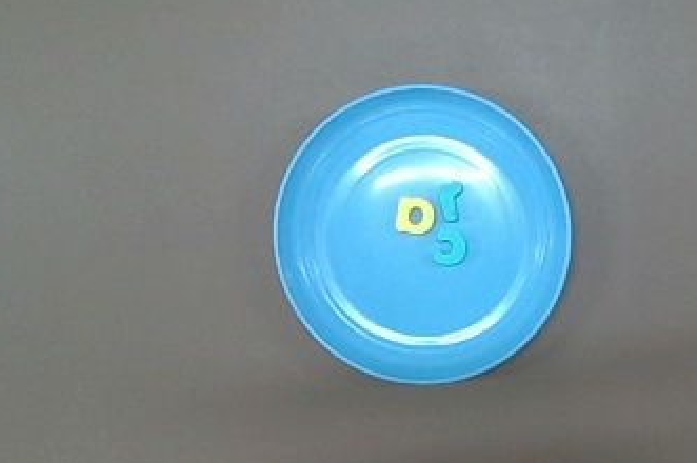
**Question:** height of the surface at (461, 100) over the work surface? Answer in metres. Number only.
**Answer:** 0.021

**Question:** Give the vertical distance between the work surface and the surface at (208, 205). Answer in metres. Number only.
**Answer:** 0.000

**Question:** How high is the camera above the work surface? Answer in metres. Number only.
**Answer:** 0.569

